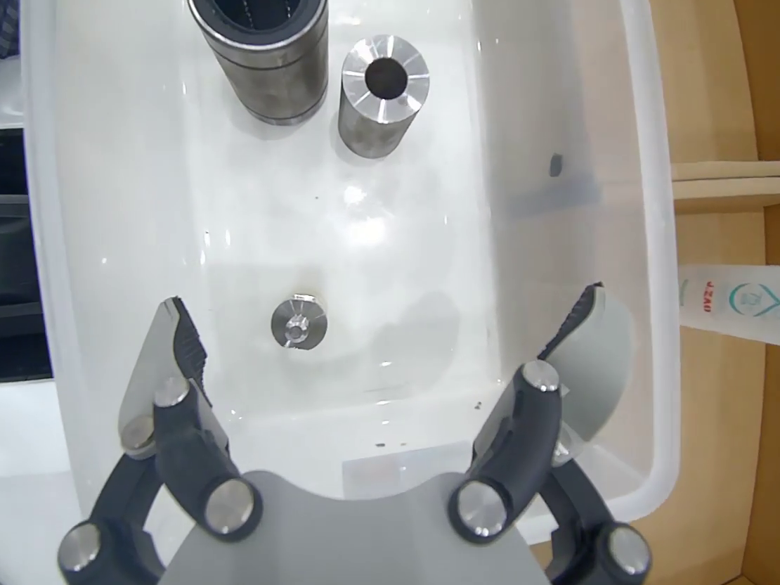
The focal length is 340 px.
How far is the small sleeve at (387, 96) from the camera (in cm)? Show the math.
Actual size ≈ 3.7 cm
Edge pixels: (340, 94), (426, 99)
Size in the image = √((426 - 340)² + (99 - 94)²) = 86 px
Distance from the camera = focal length × actual size / size in the image = 340 × 3.7 / 86 = 14.6 cm
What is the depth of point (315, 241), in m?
0.191
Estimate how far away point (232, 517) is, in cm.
5.4
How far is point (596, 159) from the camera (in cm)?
12.4
